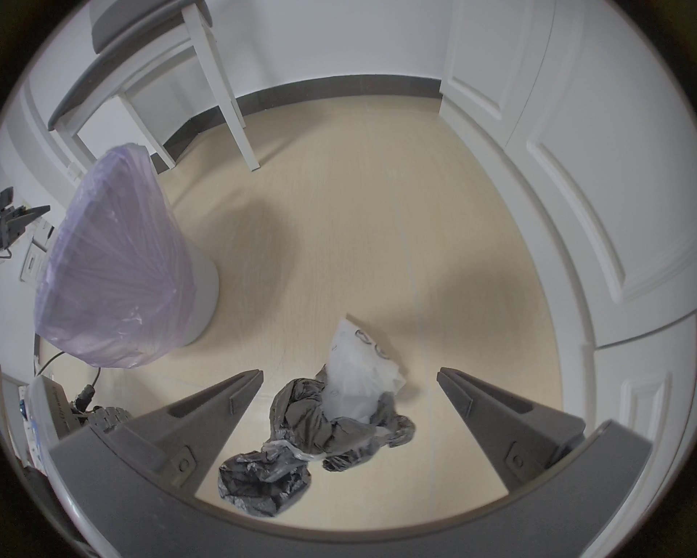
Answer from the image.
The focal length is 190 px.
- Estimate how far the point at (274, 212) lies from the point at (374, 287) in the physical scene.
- Close to 24.3 cm.
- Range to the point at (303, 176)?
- It's 38.1 cm away.
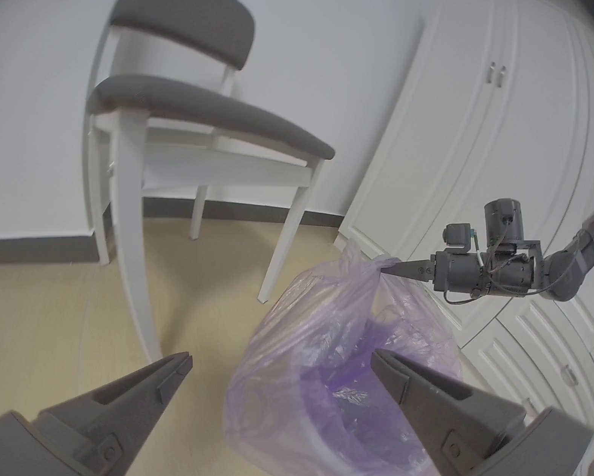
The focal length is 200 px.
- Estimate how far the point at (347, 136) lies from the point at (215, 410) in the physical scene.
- Close to 122.3 cm.
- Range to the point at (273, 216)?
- It's 104.6 cm away.
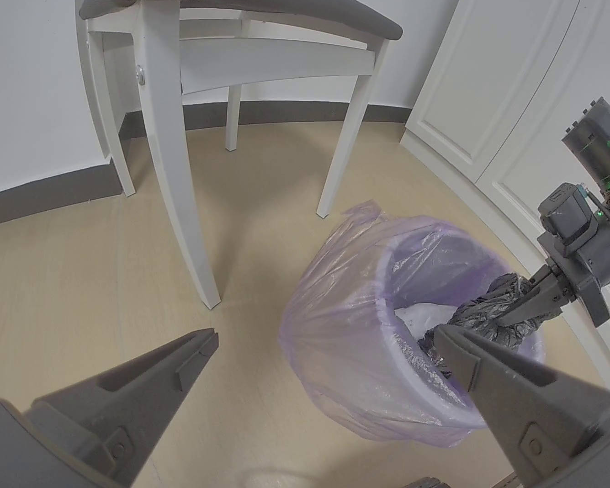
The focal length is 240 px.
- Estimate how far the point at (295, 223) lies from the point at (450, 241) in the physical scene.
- Close to 35.6 cm.
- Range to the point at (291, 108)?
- It's 82.8 cm away.
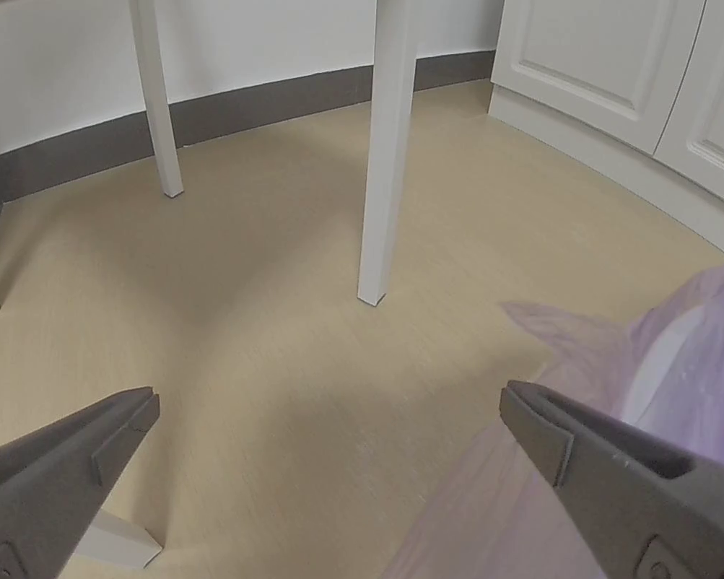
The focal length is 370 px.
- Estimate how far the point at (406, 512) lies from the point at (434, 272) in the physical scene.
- Close to 27.7 cm.
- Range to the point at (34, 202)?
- It's 49.9 cm away.
